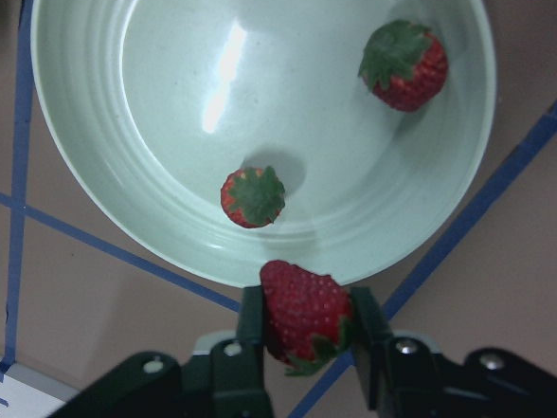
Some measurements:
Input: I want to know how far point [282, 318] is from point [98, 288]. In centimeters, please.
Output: ~22.3 centimetres
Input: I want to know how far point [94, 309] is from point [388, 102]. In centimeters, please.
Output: ~26.4 centimetres
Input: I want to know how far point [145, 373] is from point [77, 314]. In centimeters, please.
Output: ~26.8 centimetres
